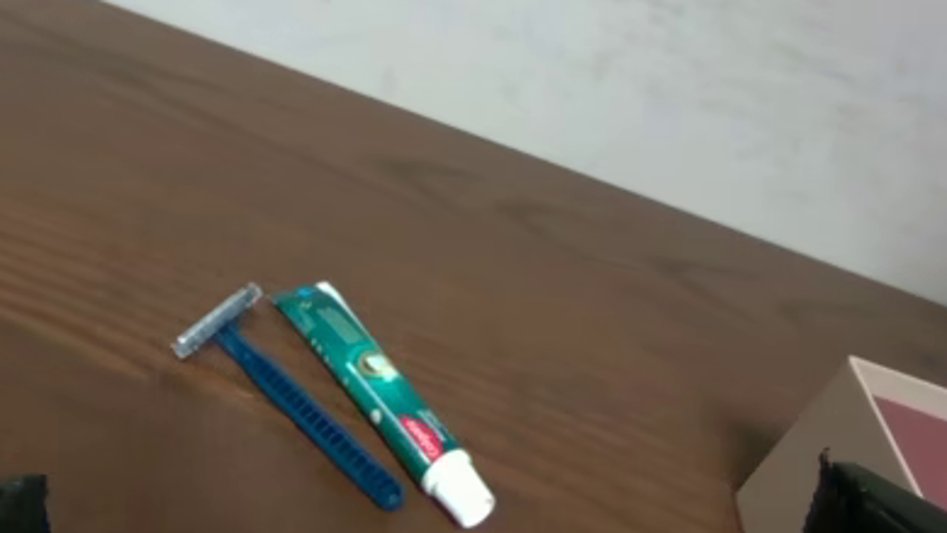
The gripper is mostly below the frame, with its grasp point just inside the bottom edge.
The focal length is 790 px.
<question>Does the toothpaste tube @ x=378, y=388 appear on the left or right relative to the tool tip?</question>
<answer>left</answer>
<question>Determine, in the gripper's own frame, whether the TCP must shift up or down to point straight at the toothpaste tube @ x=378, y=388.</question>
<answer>down</answer>
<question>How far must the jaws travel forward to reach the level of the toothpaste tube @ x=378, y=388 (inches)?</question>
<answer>7.8</answer>
